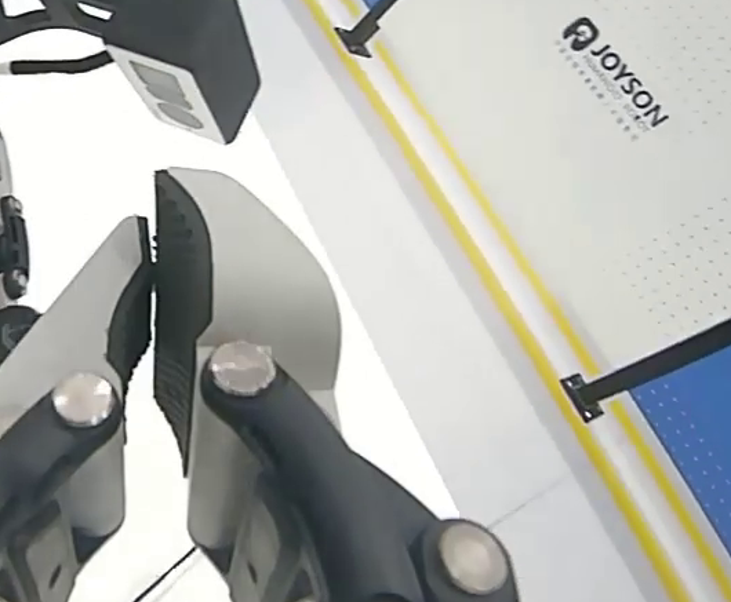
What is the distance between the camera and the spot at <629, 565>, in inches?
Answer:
63.2 inches
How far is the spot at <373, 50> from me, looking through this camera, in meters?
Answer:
1.713 meters
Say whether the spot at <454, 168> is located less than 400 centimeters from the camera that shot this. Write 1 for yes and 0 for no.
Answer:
1
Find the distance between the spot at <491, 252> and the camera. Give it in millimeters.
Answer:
1704 millimeters
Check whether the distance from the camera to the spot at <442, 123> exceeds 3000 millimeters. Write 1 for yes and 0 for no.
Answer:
0
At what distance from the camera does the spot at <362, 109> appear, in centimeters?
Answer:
163.1 centimeters
